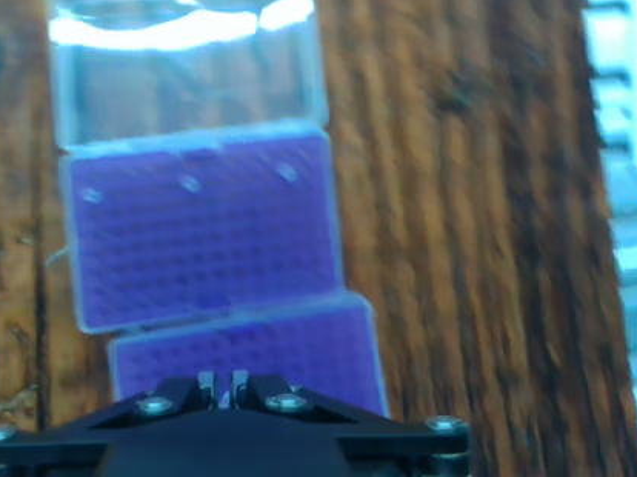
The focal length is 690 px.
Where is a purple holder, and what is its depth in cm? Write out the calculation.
Position in the image: (311, 343)
Opposite edges: (119, 340), (377, 355)
Span in pixels = √((377 − 119)² + (355 − 340)²) = 258 px
Real span ≈ 11.9 cm
Distance = focal length × real span / span in pixels = 690 × 11.9 / 258 = 31.8 cm
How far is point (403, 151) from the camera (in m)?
0.366
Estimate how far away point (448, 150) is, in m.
0.367
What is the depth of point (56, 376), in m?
0.357
